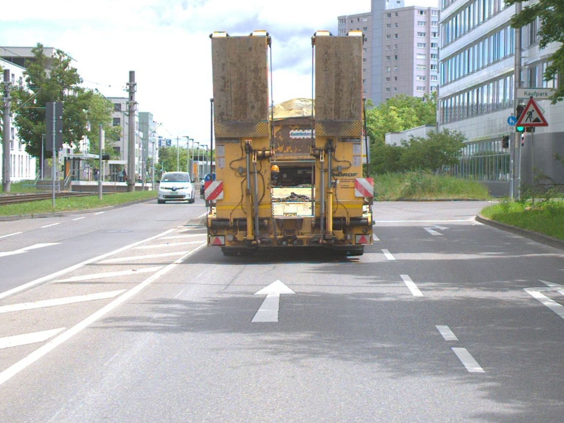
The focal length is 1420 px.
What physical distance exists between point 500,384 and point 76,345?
362 centimetres

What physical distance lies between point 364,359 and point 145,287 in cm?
603

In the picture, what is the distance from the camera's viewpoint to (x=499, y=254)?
2212 cm

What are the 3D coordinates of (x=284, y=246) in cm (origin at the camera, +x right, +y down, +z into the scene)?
(4, 60, 2448)

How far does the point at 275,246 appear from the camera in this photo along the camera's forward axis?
24471 mm

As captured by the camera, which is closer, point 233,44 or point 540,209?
point 233,44

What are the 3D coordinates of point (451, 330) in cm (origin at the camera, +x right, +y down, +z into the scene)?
(152, 106, 1266)

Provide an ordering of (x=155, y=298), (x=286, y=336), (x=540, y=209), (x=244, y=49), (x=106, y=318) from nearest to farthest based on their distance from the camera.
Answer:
(x=286, y=336) → (x=106, y=318) → (x=155, y=298) → (x=244, y=49) → (x=540, y=209)

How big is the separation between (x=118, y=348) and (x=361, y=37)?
10.4m

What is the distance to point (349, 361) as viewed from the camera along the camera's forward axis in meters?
10.8

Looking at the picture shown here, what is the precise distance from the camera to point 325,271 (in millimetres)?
18821

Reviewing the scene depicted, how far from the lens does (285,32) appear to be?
21204 mm

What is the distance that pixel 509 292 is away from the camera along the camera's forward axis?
1643cm

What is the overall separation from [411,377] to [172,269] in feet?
31.9

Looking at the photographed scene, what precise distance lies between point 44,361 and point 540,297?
6.89 m

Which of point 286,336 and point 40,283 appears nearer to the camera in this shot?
point 286,336

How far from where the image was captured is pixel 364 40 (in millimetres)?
20892

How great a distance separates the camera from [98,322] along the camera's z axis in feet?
43.2

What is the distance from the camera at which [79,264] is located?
811 inches

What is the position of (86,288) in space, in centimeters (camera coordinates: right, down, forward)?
(-227, 89, 1660)

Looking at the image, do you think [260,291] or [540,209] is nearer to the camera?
[260,291]

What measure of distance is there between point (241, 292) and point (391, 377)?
636cm

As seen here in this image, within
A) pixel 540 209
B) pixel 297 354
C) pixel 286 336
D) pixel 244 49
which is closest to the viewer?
pixel 297 354
